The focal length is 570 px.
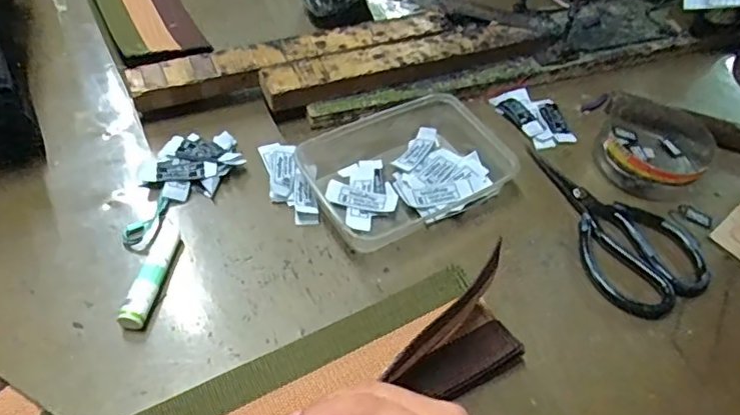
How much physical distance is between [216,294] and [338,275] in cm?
9.4

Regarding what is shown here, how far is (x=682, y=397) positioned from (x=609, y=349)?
0.06m

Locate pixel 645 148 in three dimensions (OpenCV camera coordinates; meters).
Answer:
(0.273, -0.059, 0.568)

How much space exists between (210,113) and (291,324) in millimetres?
247

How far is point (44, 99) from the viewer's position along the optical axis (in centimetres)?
54.4

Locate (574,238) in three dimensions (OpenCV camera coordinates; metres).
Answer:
(0.174, 0.026, 0.488)

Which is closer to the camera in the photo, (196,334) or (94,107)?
(196,334)

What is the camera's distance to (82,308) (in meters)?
0.41

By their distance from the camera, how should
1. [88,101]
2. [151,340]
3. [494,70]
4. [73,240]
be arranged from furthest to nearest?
[494,70], [88,101], [73,240], [151,340]

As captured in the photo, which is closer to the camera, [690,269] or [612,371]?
[612,371]

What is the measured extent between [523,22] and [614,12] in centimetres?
15.0

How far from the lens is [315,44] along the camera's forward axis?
1.852 feet

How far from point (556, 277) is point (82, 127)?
1.435 ft

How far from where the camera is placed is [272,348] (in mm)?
407

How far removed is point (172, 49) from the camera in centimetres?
53.7

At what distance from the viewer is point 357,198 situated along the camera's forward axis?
0.49 metres

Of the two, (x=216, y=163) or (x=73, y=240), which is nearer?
(x=73, y=240)

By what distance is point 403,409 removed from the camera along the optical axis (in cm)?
26.4

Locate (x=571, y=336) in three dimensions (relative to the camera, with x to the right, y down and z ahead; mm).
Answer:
(151, 97, 432)

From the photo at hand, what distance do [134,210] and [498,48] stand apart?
38.8 cm

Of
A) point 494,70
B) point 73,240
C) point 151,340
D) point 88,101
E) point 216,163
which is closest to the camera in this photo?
point 151,340

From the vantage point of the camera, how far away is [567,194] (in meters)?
0.52

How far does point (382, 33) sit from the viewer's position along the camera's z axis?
1.915 ft
